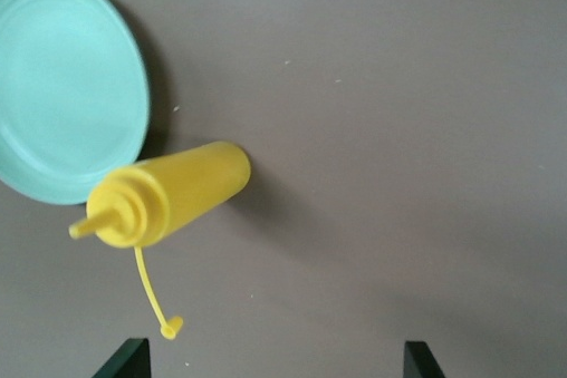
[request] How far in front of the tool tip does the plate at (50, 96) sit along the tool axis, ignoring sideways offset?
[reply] approx. 0.244 m
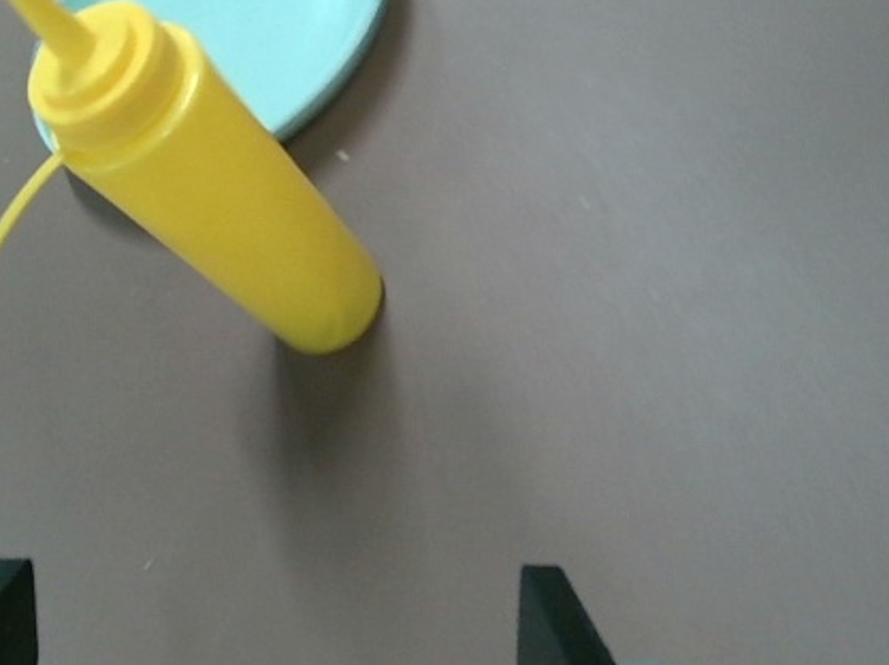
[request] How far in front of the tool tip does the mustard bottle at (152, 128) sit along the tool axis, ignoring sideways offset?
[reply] approx. 0.047 m
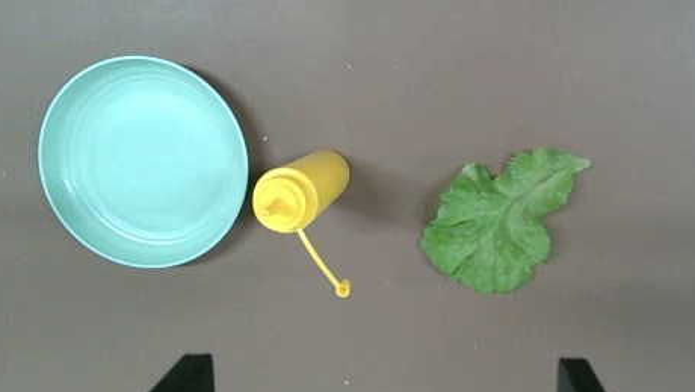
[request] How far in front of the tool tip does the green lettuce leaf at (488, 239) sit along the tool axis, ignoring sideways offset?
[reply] approx. 0.380 m
